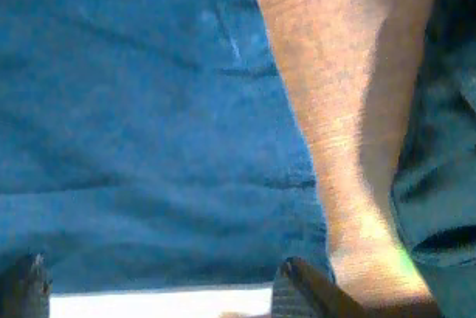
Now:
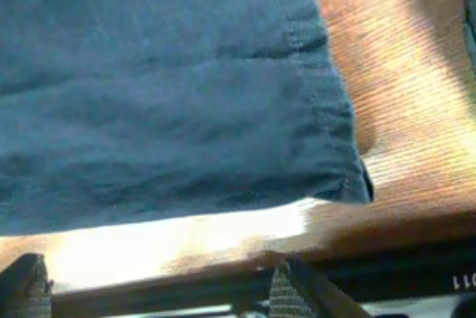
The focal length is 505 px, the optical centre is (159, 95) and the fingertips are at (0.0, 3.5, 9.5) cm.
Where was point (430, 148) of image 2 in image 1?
[367, 261]
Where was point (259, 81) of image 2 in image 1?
[266, 200]
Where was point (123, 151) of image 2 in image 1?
[155, 238]
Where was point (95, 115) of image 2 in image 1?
[140, 211]
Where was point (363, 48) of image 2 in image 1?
[330, 196]
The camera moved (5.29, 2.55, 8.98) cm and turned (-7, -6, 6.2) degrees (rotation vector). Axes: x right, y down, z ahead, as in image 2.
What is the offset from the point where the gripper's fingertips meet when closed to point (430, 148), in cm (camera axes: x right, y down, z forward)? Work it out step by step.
In image 1: (367, 261)
Lens distortion: small, but the point shifts too little to triangulate reliably
Estimated depth ~ 19.1 cm
Right of the camera = (x - centre x) * depth / focal length = (430 - 159) * 19.1 / 505 = 10.2 cm
Down from the camera = (y - centre y) * depth / focal length = (148 - 95) * 19.1 / 505 = 2.0 cm
From the fingertips = (right, down, depth) - fingertips = (10.2, 2.0, 19.1) - (0.0, 3.5, 9.5) = (10.2, -1.5, 9.6) cm
Is that point where the fingertips would close? no
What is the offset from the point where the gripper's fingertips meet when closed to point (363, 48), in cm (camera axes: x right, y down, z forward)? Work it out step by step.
In image 1: (330, 196)
Lens distortion: small
Without the rotation = (330, 196) rotated by (7, 6, -6.2) degrees = (395, 114)
Shift in y = 114 - 48 = 66 px
Pixels from centre = 114 - 95 = 19 px
Depth = (focal length * move down - pixels from centre * move ahead) / shift = (505 * 2.55 - 19 * 8.98) / 66 = (1287.75 - 170.62) / 66 = 1117.13 / 66 = 16.9 cm
Right of the camera = (x - centre x) * depth / focal length = (363 - 159) * 16.9 / 505 = 6.8 cm
Down from the camera = (y - centre y) * depth / focal length = (48 - 95) * 16.9 / 505 = -1.6 cm
From the fingertips = (right, down, depth) - fingertips = (6.8, -1.6, 16.9) - (0.0, 3.5, 9.5) = (6.8, -5.1, 7.4) cm
Is that point where the fingertips would close? no
